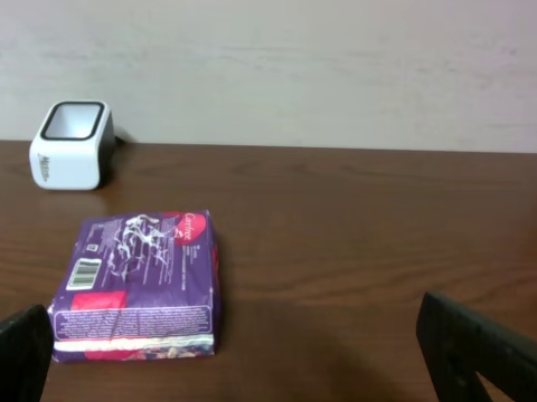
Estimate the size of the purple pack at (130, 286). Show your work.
True size ~ 11.2 cm
Endpoints: (57, 290), (217, 282)
Size in the image = sqrt((217 - 57)**2 + (290 - 282)**2) = 160 px
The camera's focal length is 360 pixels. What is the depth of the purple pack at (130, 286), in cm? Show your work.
Depth = focal length * true size / size in the image = 360 * 11.2 / 160 = 25.2 cm
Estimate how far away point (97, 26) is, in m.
0.52
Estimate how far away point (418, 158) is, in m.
0.57
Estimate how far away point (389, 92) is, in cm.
55.3
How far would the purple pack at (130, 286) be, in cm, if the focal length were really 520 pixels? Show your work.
Depth = focal length * true size / size in the image = 520 * 11.2 / 160 = 36.4 cm
